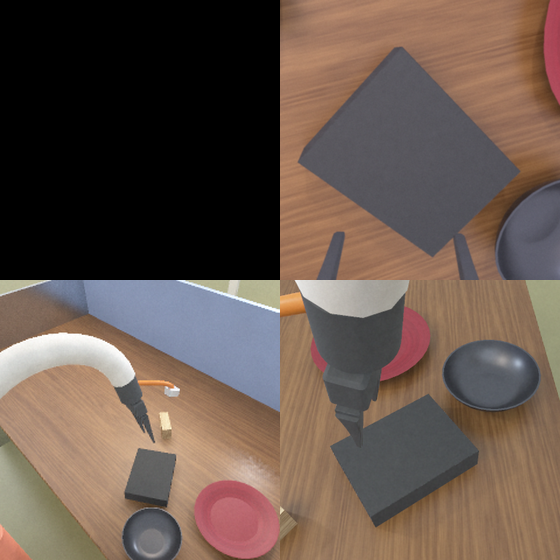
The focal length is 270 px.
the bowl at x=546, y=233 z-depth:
38.9 cm.
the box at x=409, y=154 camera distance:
25.8 cm.
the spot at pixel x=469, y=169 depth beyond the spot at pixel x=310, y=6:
4.6 cm.
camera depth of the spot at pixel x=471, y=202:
29.4 cm.
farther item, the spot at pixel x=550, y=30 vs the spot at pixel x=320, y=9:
The spot at pixel x=550, y=30.
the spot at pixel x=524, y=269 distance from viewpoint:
37.6 cm.
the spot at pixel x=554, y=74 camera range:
29.4 cm.
